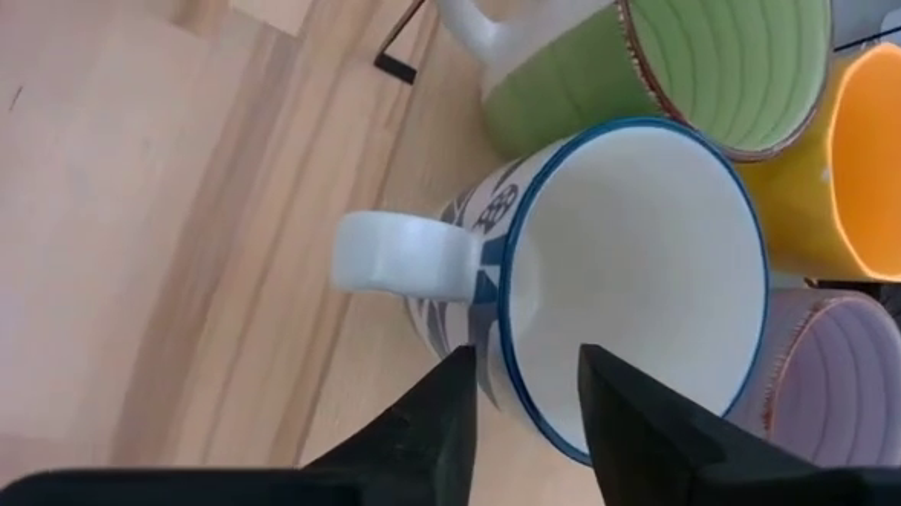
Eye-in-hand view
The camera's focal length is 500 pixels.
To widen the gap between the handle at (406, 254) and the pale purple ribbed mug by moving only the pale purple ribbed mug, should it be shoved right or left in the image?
right

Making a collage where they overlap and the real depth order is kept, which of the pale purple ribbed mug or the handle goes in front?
the handle

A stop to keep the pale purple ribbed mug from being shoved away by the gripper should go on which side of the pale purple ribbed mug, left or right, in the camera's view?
right

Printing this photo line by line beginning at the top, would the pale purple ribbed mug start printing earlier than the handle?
no

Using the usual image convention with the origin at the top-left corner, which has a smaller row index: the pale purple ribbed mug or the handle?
the handle

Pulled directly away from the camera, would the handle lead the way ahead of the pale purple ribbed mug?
no

